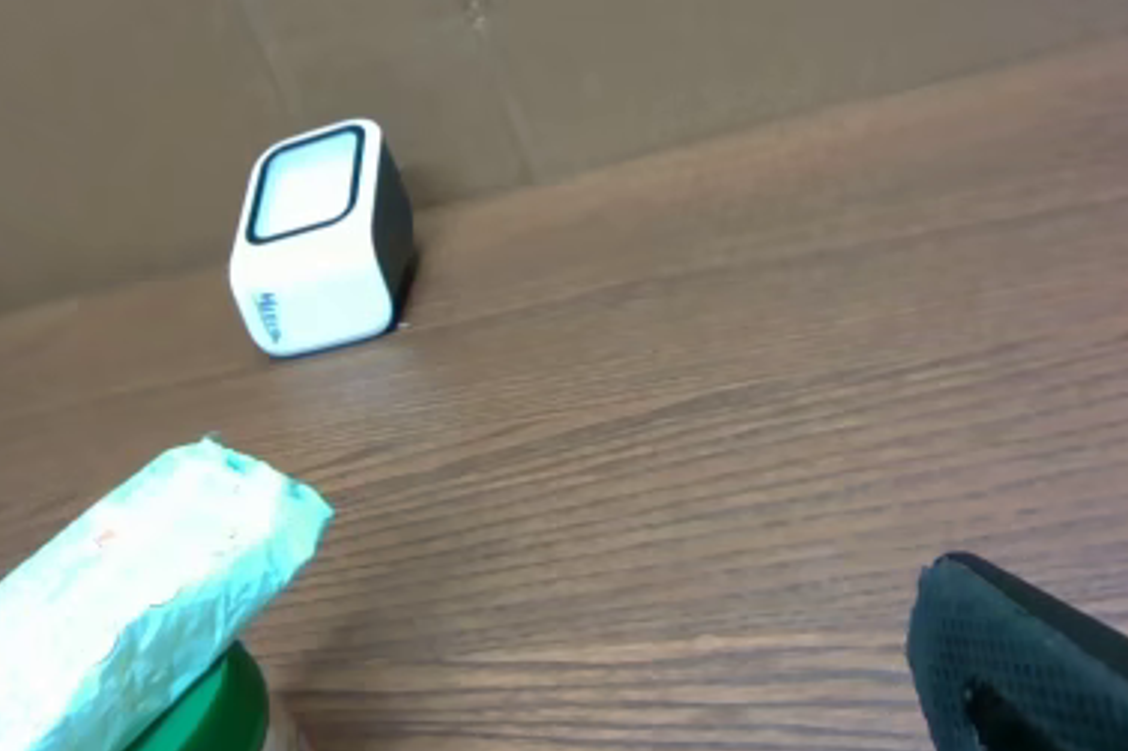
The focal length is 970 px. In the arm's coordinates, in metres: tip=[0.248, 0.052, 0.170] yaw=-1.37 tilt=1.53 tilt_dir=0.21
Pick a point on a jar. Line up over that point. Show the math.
Jar: at (225, 737)
Spot straight below the gripper: below the picture
Error right in the picture: about -0.099 m
Error up in the picture: about 0.083 m
Picture right, in the arm's axes = (cos(yaw), sin(yaw)) = (cos(-1.37), sin(-1.37)) = (0.199, -0.980)
Picture up, in the arm's axes = (-sin(yaw), cos(yaw)) = (0.980, 0.199)
Move = error right * picture right + error up * picture up = -0.099 * (0.199, -0.980) + 0.083 * (0.980, 0.199) = (0.062, 0.114) m
Target = tip + move = (0.248, 0.052) + (0.062, 0.114) = (0.310, 0.166) m
Length of the move = sqrt(0.062^2 + 0.114^2) = 0.130 m
Lined up already (within 0.02 m)? 0.130 >= 0.02, so no
